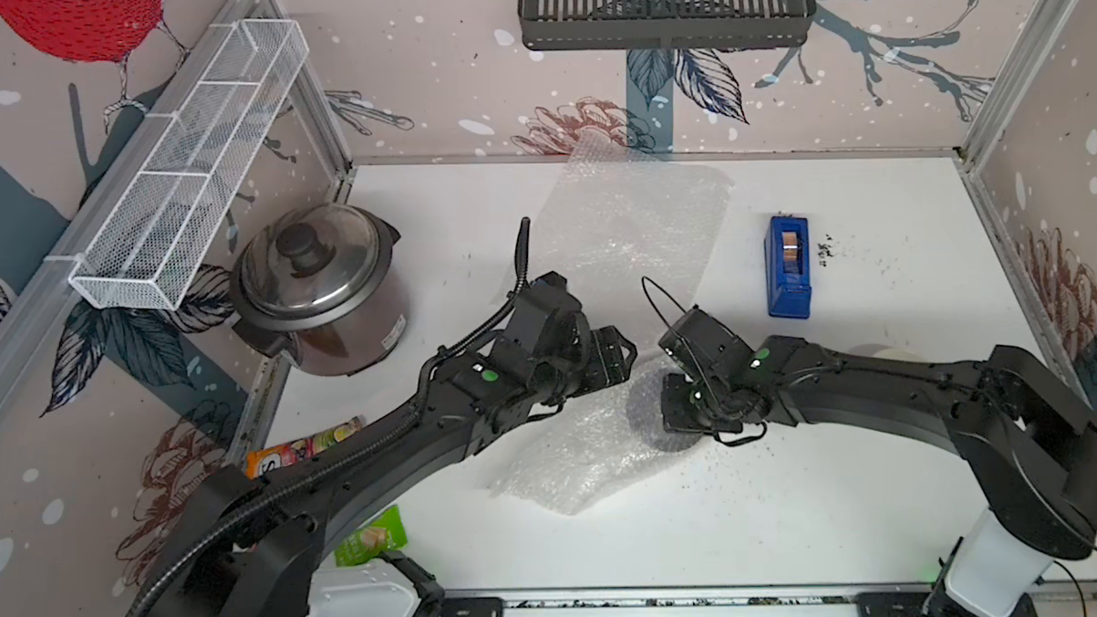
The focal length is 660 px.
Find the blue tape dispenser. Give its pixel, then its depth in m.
(786, 245), 1.019 m
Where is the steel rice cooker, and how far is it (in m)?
(318, 287), 0.870 m
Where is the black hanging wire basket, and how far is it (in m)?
(600, 5), 1.083 m
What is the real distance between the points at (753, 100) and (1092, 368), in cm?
66.4
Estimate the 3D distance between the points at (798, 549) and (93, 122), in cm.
94.9
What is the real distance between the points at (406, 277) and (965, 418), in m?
0.841
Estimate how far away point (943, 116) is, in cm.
122.0
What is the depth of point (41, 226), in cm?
66.5
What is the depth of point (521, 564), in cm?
81.2
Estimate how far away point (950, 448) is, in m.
0.503
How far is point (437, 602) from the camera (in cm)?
67.4
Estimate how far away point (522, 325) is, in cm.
65.5
